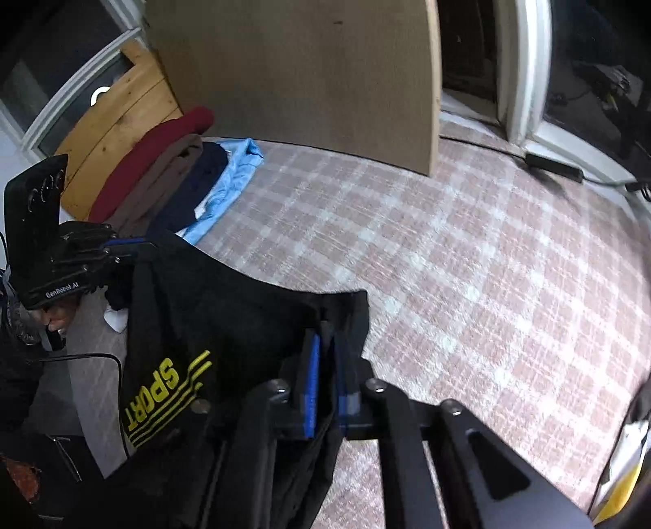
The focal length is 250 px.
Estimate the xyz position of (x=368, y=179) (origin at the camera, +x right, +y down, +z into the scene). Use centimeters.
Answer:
(4.5, -9.7, 25.4)

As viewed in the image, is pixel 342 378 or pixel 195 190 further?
pixel 195 190

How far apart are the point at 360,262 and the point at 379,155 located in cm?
12.2

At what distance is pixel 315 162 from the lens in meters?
0.289

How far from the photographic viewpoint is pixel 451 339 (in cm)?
16.5

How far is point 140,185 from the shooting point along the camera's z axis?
21.8 cm

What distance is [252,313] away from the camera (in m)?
0.183

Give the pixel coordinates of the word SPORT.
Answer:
(161, 386)

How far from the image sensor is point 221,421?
6.3 cm

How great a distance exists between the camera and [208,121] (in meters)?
0.266

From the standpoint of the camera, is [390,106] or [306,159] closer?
[390,106]

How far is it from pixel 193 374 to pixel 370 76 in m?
0.290

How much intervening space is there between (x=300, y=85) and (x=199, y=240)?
22.2 cm

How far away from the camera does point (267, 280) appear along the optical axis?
9.19 inches

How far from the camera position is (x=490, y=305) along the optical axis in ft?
0.541

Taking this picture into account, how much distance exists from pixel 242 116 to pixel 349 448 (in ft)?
1.416

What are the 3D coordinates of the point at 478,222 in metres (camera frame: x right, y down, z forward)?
(0.139, -0.043, 0.197)

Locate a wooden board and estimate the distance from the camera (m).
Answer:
(293,68), 0.203 m

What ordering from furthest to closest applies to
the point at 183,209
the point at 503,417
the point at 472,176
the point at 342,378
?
the point at 183,209 > the point at 472,176 > the point at 503,417 > the point at 342,378
